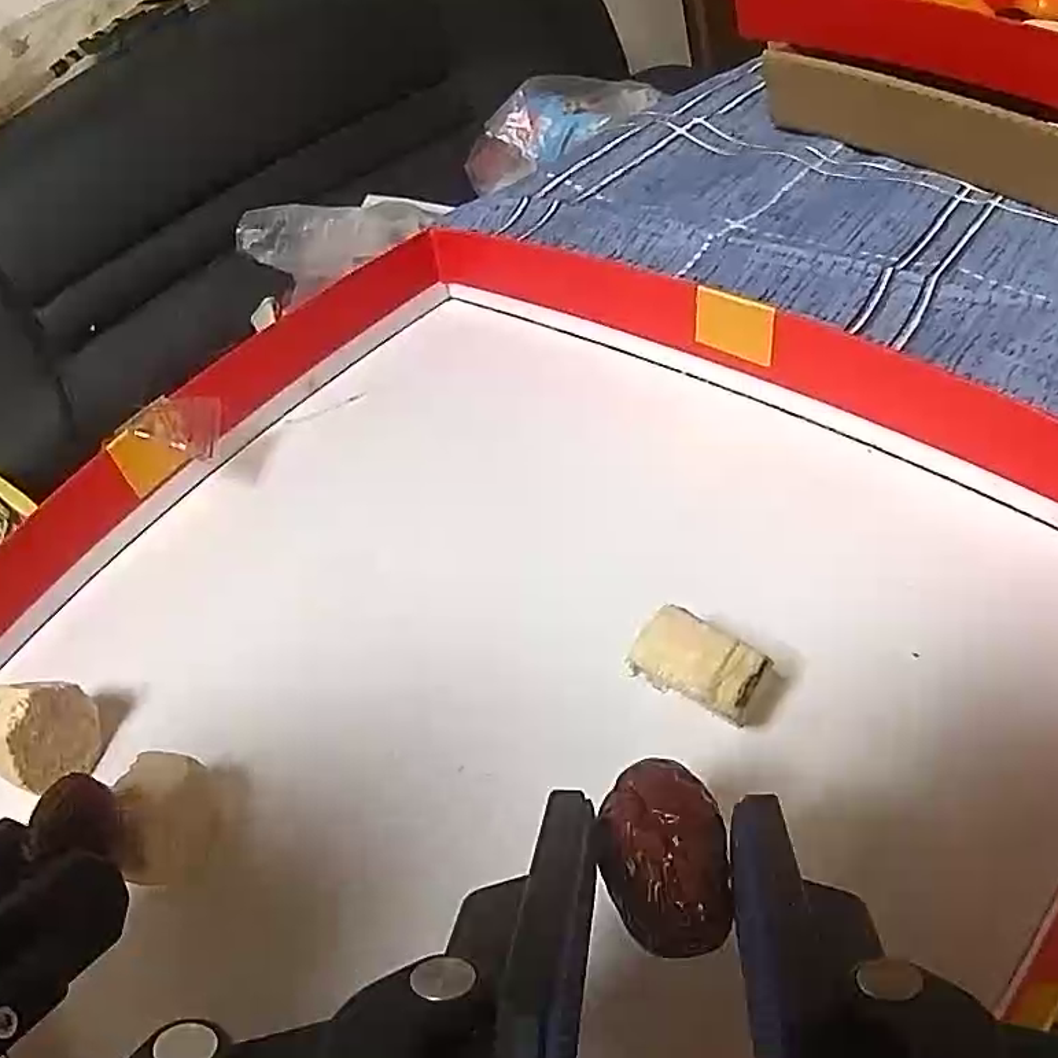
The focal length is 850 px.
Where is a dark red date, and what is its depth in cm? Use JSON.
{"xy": [664, 844], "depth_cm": 11.7}
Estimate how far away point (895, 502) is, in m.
0.19
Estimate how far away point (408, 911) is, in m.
0.15
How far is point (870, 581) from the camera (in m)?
0.18
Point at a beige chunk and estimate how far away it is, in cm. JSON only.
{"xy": [39, 733], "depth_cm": 15.5}
